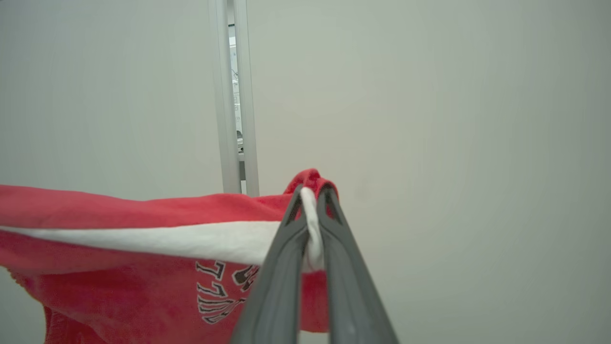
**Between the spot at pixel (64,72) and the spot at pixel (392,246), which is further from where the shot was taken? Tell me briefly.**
I think the spot at pixel (64,72).

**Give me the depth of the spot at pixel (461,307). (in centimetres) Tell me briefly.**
48.6 centimeters, roughly.

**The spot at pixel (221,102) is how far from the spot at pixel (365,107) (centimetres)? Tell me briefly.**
Around 33.4 centimeters, point to point.

